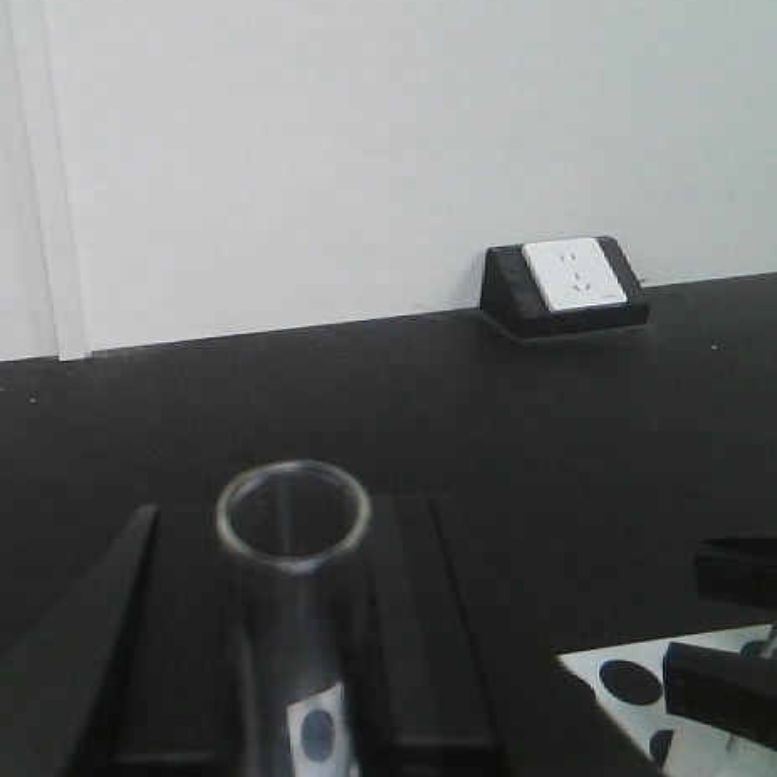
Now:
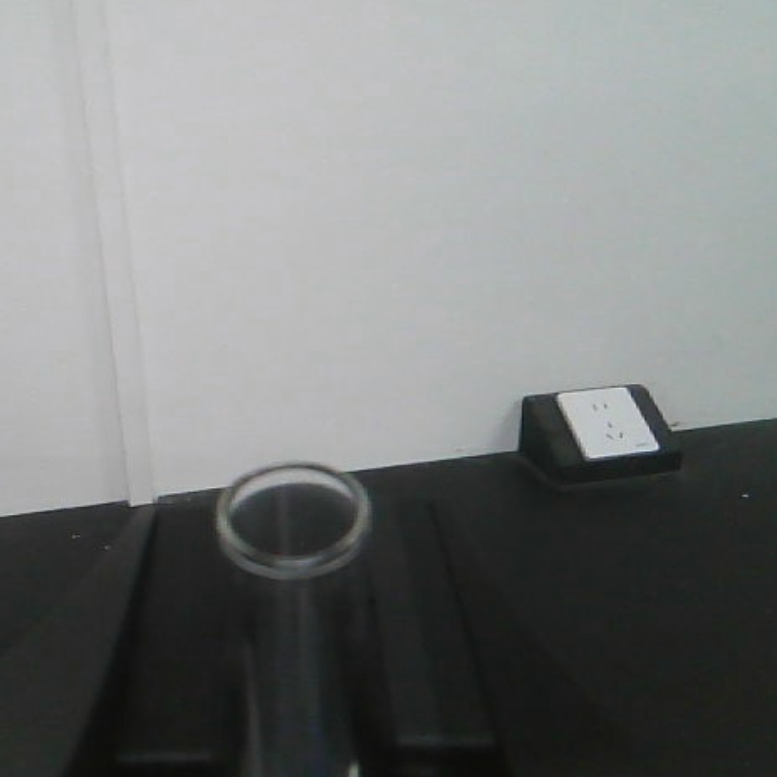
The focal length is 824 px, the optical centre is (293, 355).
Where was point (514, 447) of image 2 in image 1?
[475, 302]
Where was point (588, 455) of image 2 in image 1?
[552, 307]
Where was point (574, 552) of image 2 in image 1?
[537, 403]
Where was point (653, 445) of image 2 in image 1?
[621, 297]
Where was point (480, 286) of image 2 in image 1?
[446, 120]
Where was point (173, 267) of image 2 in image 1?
[98, 85]
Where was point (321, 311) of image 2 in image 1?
[269, 144]
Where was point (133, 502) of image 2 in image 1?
[63, 357]
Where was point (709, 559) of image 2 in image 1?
[677, 408]
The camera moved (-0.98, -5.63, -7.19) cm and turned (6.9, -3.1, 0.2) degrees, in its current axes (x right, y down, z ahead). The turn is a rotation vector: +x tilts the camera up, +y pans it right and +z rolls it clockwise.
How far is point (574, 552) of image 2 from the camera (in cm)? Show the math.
Match in image 1: (537, 403)
Lens distortion: small
With the camera's turn undone = (537, 403) rotated by (-6.9, 3.1, -0.2) degrees = (591, 505)
Disparity in y = 505 - 552 = -47 px
Pixels from centre = 505 - 355 = 150 px
Depth = (focal length * move down - pixels from centre * move ahead) / disparity = (824 * (-5.63) - 150 * (-7.19)) / (-47) = (-4639.12 - (-1078.5)) / (-47) = -3560.62 / (-47) = 75.8 cm
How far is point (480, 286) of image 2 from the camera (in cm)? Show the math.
Match in image 1: (446, 120)
Lens distortion: small
With the camera's turn undone = (446, 120) rotated by (-6.9, 3.1, -0.2) degrees = (487, 222)
Disparity in y = 222 - 286 = -64 px
Pixels from centre = 222 - 355 = -133 px
Depth = (focal length * move down - pixels from centre * move ahead) / disparity = (824 * (-5.63) - (-133) * (-7.19)) / (-64) = (-4639.12 - 956.27) / (-64) = -5595.39 / (-64) = 87.4 cm
